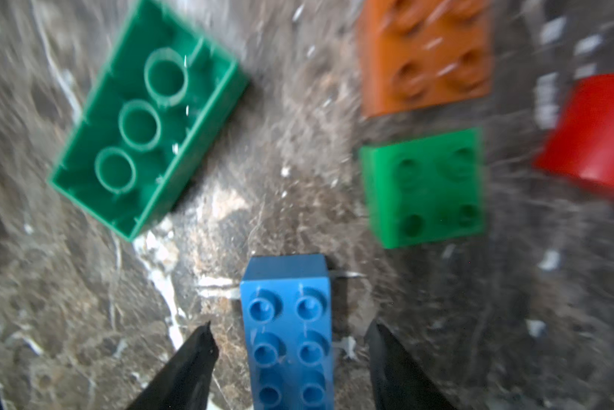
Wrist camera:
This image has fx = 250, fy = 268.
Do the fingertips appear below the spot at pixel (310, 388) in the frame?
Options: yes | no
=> no
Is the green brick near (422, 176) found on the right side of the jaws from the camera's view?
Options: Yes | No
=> Yes
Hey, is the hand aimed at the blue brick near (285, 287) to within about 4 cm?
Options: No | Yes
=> Yes
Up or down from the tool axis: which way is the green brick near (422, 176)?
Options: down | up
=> up
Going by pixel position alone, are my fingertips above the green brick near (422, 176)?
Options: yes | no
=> no
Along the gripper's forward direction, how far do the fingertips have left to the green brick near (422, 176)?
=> 1.2 cm
